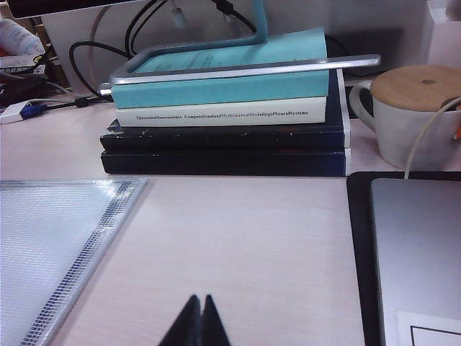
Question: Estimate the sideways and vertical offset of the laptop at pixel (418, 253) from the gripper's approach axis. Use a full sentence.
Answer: The in-plane displacement from the gripper axis to the laptop at pixel (418, 253) amounts to 13 cm right and 9 cm down.

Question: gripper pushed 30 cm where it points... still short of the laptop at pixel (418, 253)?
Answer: no

